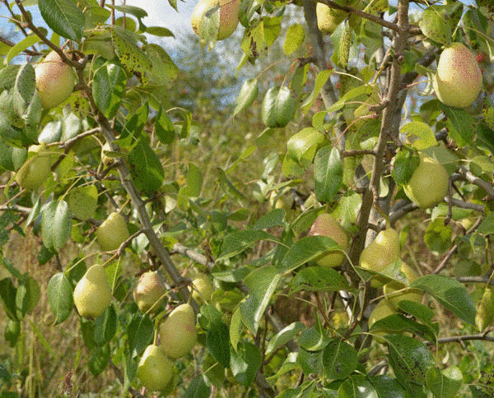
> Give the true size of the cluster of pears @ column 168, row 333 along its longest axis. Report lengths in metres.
roughly 0.177m
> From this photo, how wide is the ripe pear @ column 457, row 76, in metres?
roughly 0.061m
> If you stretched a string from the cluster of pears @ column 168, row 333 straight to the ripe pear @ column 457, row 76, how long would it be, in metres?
roughly 0.562m
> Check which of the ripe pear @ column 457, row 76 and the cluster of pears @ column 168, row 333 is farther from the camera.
the cluster of pears
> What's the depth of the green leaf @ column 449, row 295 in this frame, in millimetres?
roughly 995mm
